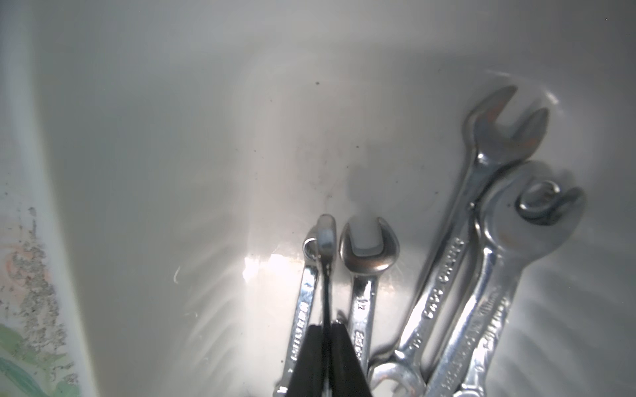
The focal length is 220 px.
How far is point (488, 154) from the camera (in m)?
0.09
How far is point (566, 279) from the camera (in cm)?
10.1
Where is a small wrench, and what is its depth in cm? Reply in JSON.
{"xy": [495, 152], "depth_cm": 8.9}
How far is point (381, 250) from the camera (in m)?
0.11
